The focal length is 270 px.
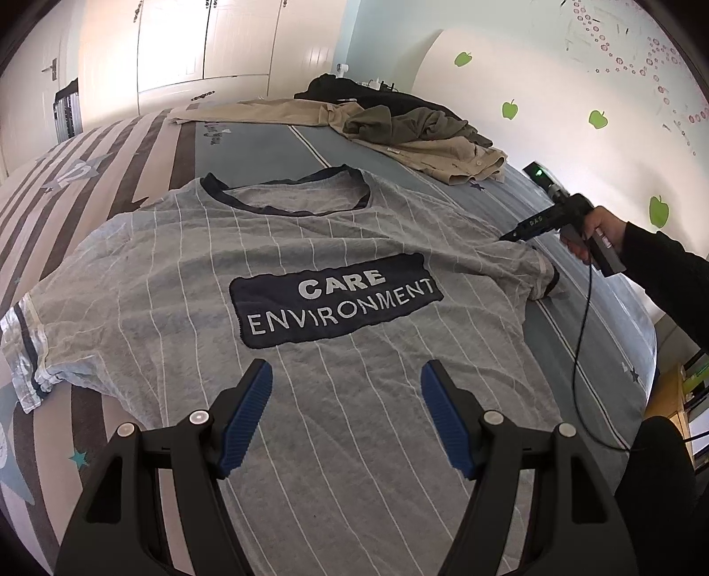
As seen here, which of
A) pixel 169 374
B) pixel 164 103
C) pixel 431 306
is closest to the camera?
pixel 169 374

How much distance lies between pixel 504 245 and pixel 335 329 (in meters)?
0.30

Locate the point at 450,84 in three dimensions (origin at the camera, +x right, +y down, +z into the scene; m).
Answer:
(0.467, -0.937, 0.914)

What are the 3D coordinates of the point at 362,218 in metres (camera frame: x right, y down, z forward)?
(0.019, -0.094, 0.348)

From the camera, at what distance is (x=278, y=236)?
28.5 cm

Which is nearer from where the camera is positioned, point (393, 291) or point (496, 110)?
point (393, 291)

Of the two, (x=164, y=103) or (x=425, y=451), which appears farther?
(x=164, y=103)

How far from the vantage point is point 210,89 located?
1076 mm

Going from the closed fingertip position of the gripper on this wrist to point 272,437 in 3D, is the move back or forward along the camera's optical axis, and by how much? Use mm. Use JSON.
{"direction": "forward", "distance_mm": 25}

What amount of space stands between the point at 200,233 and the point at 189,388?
17.2 centimetres

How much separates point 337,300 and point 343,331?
3.2cm

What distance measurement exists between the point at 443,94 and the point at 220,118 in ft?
3.26

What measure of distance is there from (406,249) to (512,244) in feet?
0.63

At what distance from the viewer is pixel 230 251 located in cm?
24.2

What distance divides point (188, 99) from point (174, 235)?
58.00 inches

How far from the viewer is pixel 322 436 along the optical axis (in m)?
0.17

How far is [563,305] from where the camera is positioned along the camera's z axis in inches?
13.49

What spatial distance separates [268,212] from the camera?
0.31m

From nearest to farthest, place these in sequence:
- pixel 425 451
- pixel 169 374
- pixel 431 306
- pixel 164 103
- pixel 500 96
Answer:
pixel 169 374
pixel 425 451
pixel 431 306
pixel 500 96
pixel 164 103

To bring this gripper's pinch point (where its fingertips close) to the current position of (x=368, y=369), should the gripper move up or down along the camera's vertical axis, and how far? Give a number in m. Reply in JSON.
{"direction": "down", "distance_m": 0.030}

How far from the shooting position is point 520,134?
2.443 ft

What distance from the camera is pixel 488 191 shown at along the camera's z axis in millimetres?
563

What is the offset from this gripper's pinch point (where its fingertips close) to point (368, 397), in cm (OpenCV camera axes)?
(1.7, 4.9, 7.1)

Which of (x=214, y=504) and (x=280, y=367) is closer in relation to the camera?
(x=214, y=504)

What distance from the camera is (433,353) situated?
0.23 metres

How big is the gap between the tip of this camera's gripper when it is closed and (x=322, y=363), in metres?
0.08

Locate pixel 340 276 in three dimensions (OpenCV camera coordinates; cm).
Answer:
(-0.8, -1.4, 26.9)
